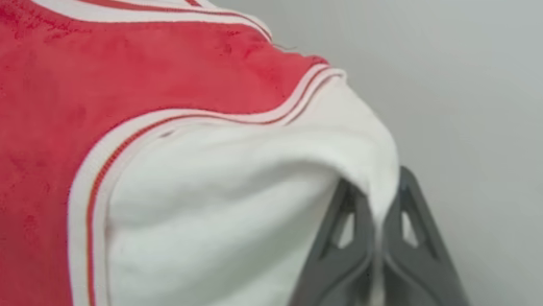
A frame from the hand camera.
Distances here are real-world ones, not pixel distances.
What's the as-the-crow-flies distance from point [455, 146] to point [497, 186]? Close to 6.3 cm.
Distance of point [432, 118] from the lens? Depth: 50.8 cm.
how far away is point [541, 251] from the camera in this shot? Around 51.9 cm.
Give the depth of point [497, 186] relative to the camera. That's 50.7 cm.
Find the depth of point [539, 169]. Approximately 47.0 cm.
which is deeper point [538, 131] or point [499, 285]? Point [499, 285] is more distant.
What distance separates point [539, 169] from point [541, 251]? Around 11.0 cm.
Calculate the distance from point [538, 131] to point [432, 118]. I'd say 10.7 cm.
